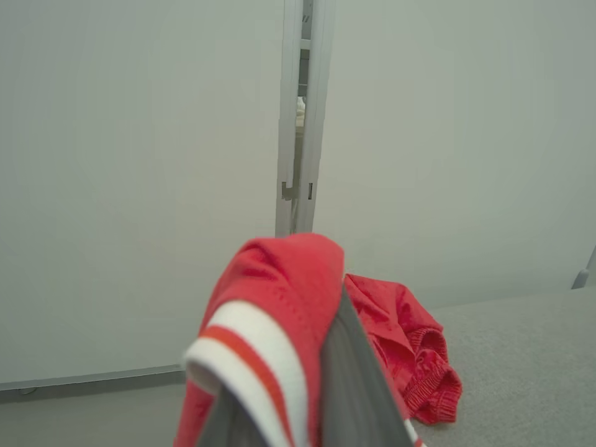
### What distance separates pixel column 9, row 375 from the camera, in cm? Return JSON.
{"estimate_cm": 60.7}

### depth of pixel column 456, row 69
Measure in cm. Return JSON.
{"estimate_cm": 61.1}

### Let me know the depth of pixel column 520, row 416. Measure in cm. Return JSON.
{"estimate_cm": 27.7}

